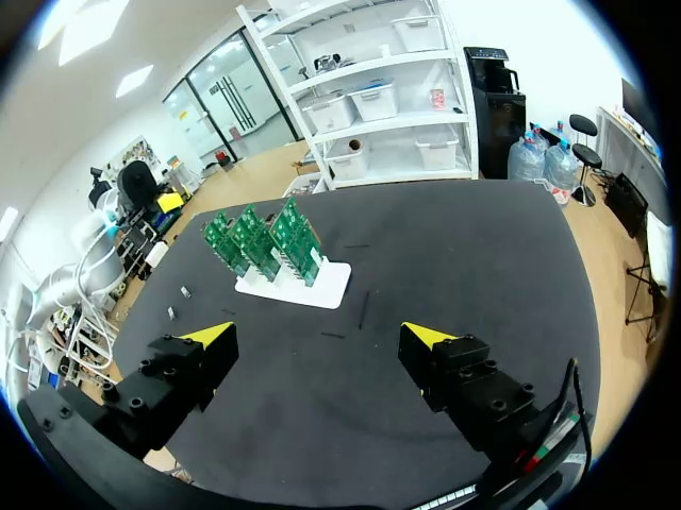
**Relative to the camera, is the point at (285, 119) nearer than the point at (329, 131)? (yes/no)**
no

**Is the point at (504, 304) farther from the camera than the point at (451, 92), or is it the other way around?**
the point at (451, 92)

**What's the range from the camera to the point at (299, 296)?**
roughly 35.2 cm

**Which is at less depth: the point at (485, 128) or the point at (173, 152)?**
the point at (485, 128)

**What distance is there between the point at (451, 92) and the point at (173, 152)?**
roughly 449.6 cm

